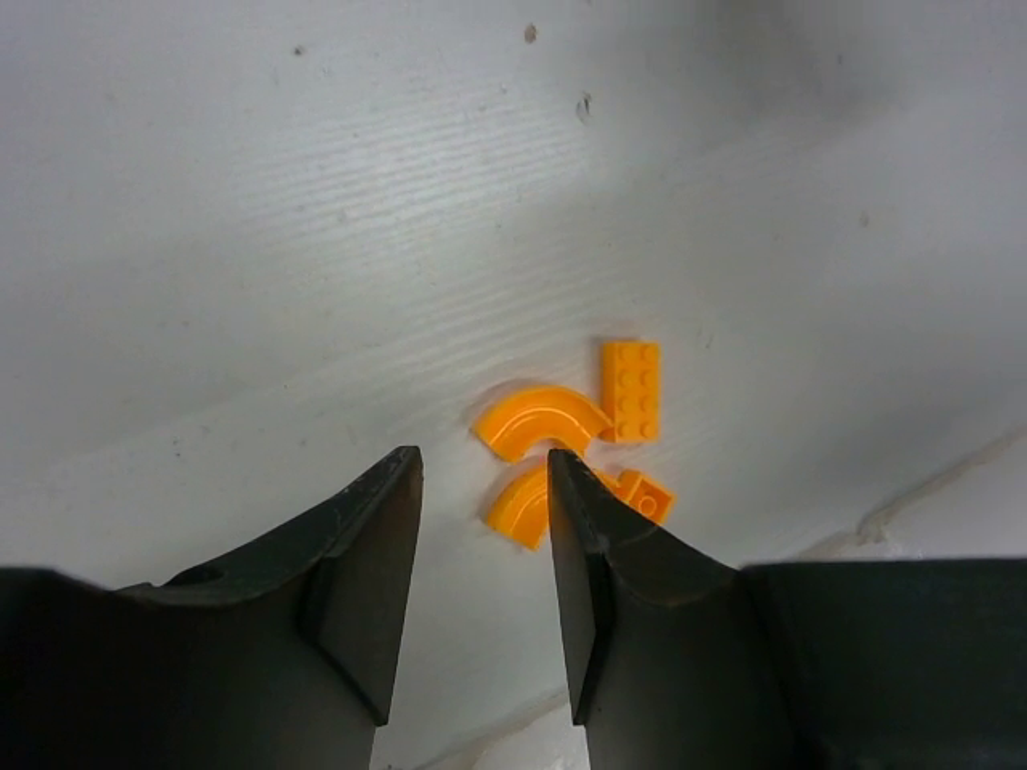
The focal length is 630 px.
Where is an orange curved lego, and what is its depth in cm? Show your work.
Location: (551, 413)
Endpoints: (474, 429), (605, 416)
Size in the image = sqrt((605 - 474)^2 + (429 - 416)^2) = 132 px
Real size: about 4.2 cm
Distance = focal length * real size / size in the image = 630 * 4.2 / 132 = 20.0 cm
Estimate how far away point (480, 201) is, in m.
0.19
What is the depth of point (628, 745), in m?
0.07
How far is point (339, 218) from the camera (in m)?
0.18
